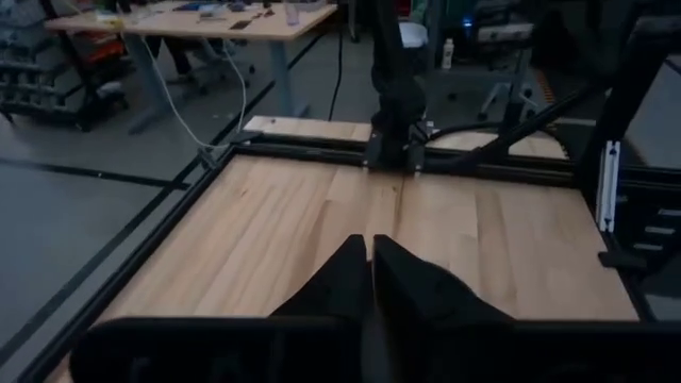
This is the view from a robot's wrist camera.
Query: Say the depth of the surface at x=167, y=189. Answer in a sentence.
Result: Relative to the camera, the surface at x=167, y=189 sits at a depth of 2347 mm.
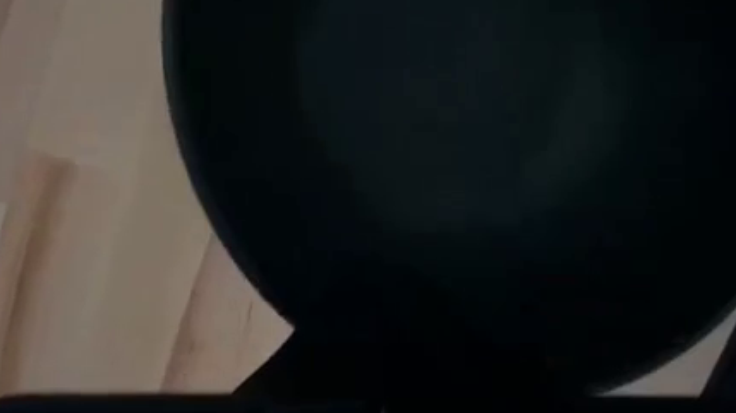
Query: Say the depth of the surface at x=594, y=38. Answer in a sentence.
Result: Relative to the camera, the surface at x=594, y=38 sits at a depth of 161 mm.
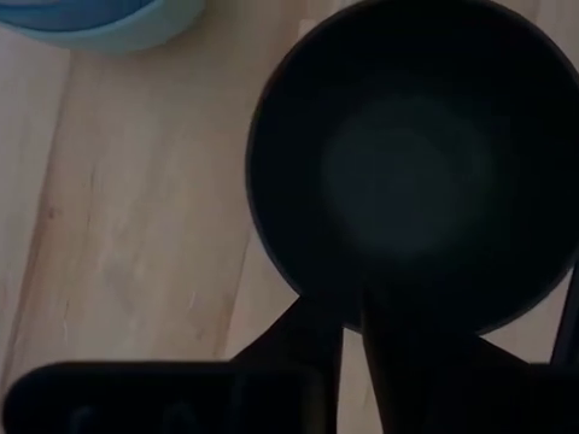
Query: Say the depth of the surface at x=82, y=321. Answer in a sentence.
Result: Relative to the camera, the surface at x=82, y=321 sits at a depth of 262 mm.
